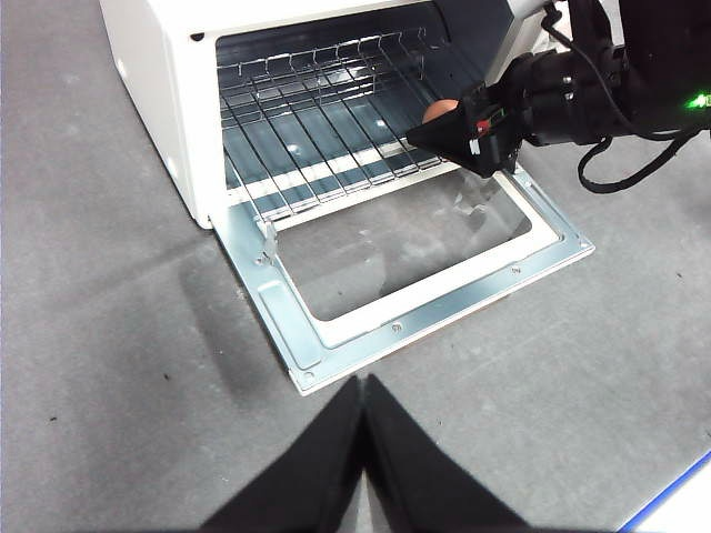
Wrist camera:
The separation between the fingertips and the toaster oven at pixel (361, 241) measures 34.3 cm.
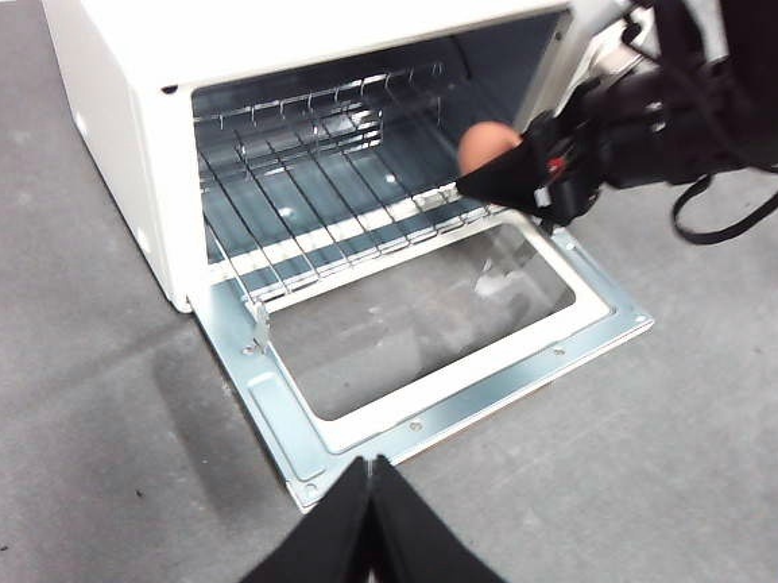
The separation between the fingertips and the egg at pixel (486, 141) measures 36.0 cm.
